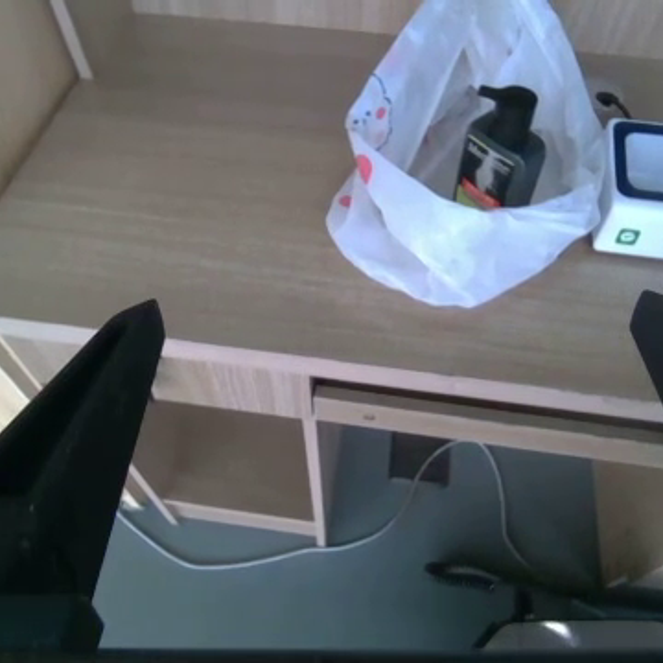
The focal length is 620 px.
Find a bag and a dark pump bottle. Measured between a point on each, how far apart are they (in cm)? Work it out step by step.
Bag: at (446, 251), depth ≈ 46.3 cm
Dark pump bottle: at (505, 150), depth ≈ 48.2 cm
Gap in the image plane ≈ 9.7 cm
Depth gap = 48.2 - 46.3 = 1.9 cm
Straight-line distance = sqrt(gap in the image plane^2 + depth gap^2) = sqrt(9.7^2 + 1.9^2) = 9.9 cm
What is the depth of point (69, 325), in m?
0.500
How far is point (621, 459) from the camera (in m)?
0.606
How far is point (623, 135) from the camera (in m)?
0.544
